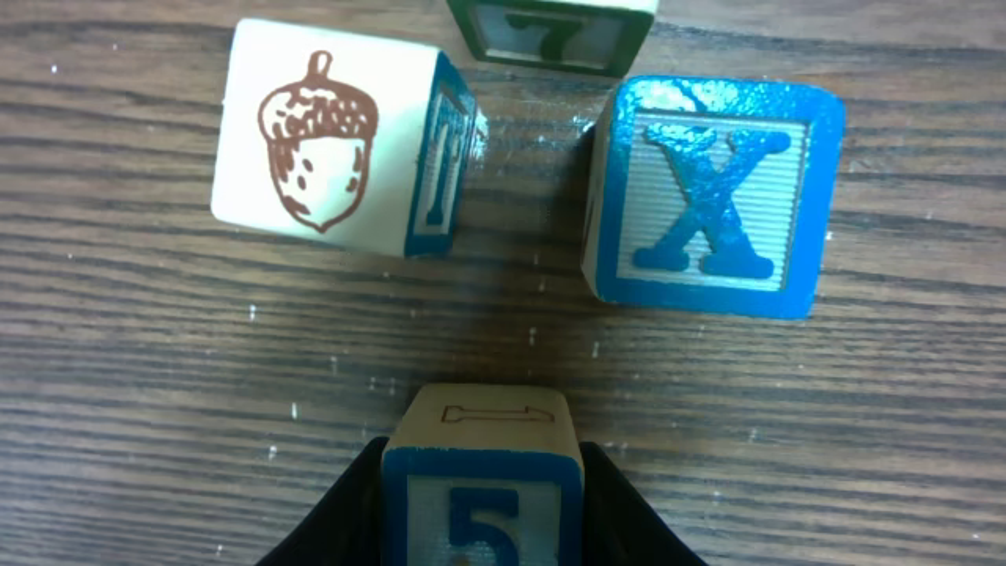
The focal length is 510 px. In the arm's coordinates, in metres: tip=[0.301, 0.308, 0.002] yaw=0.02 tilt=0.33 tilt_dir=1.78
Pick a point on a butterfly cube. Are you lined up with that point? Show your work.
Butterfly cube: pixel (480, 464)
Where the gripper would land: (497, 468)
Error right in the picture: about -0.001 m
Error up in the picture: about 0.010 m
Picture right, in the arm's axes = (cos(yaw), sin(yaw)) = (cos(0.02), sin(0.02)) = (1.000, 0.020)
Picture up, in the arm's axes = (-sin(yaw), cos(yaw)) = (-0.020, 1.000)
Move = error right * picture right + error up * picture up = -0.001 * (1.000, 0.020) + 0.010 * (-0.020, 1.000) = (-0.001, 0.010) m
New position = tip + move = (0.301, 0.308) + (-0.001, 0.010) = (0.300, 0.318) m
Length of the move = sqrt((-0.001)^2 + 0.010^2) = 0.010 m
Lined up (within 0.02 m)? 0.010 < 0.02, so yes
